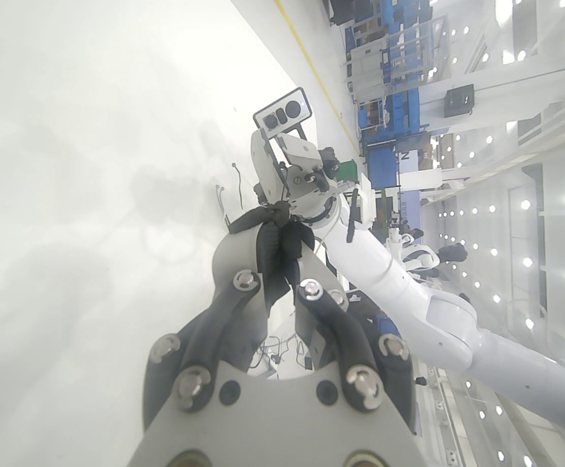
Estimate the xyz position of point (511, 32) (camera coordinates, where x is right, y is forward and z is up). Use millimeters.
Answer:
(4781, 4637, 4200)

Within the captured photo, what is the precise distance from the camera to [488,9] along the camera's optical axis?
477.6 cm

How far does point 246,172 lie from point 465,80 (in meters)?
7.096

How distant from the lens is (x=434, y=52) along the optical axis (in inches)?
189.58

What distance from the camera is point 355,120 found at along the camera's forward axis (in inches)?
230.49

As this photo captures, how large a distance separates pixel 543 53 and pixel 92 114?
7624mm

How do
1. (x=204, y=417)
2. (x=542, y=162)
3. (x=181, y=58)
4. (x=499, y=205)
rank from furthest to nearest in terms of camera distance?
1. (x=499, y=205)
2. (x=542, y=162)
3. (x=181, y=58)
4. (x=204, y=417)

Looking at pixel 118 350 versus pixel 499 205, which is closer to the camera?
pixel 118 350

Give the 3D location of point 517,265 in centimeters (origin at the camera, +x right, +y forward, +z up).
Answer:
(547.1, 526.5, -73.3)

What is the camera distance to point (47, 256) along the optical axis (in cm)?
16.4

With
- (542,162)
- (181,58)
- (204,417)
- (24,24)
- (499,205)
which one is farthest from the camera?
(499,205)

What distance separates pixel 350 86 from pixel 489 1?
322.6 centimetres

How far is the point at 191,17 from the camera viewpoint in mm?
299

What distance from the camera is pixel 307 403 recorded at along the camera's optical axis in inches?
2.44

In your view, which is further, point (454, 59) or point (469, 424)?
point (454, 59)

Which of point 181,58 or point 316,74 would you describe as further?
point 316,74

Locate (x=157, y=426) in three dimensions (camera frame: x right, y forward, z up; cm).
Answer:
(-3.2, 5.9, -4.9)

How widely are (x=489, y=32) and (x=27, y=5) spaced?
780.4 centimetres

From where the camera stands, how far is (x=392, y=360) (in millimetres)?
72

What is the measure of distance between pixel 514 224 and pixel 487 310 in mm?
2218

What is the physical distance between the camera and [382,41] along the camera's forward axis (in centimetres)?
464.2

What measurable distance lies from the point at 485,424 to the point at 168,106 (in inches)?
269.62

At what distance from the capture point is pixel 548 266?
15.463 ft
